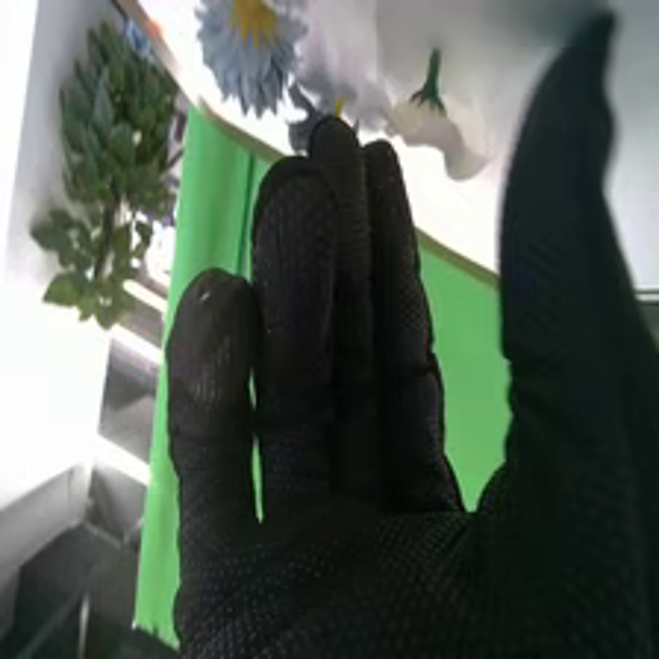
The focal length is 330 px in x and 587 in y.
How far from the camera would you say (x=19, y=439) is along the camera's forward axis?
2.571 m

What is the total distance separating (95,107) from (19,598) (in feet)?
7.715

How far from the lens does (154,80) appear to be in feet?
8.375

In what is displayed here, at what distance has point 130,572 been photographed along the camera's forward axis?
3.005 m

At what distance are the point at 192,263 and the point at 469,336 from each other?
3.221 ft

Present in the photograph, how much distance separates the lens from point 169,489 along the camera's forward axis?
126.5 centimetres

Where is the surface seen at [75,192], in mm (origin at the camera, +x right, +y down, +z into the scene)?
(-1924, -567, 2458)

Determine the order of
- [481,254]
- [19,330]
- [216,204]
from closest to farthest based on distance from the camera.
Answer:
[481,254] < [216,204] < [19,330]

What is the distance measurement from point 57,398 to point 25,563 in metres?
0.823

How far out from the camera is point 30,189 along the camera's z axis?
7.538ft

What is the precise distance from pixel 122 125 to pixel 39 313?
1047 mm

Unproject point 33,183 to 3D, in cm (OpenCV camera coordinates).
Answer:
(-208.9, -56.5, 230.3)

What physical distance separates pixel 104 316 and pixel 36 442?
817mm

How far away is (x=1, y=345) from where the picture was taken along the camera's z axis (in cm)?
232.8

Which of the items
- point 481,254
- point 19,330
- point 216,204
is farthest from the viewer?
point 19,330

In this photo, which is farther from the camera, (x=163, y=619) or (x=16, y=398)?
(x=16, y=398)

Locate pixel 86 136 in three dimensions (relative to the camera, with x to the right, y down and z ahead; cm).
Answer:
(-178.7, -78.0, 239.2)

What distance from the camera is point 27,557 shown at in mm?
2807

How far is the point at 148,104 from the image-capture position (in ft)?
8.349

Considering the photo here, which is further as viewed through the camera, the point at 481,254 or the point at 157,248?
the point at 157,248

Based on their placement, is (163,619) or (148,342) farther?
(148,342)

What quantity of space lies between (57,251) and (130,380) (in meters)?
1.001

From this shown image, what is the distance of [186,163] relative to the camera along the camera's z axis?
1.182 meters
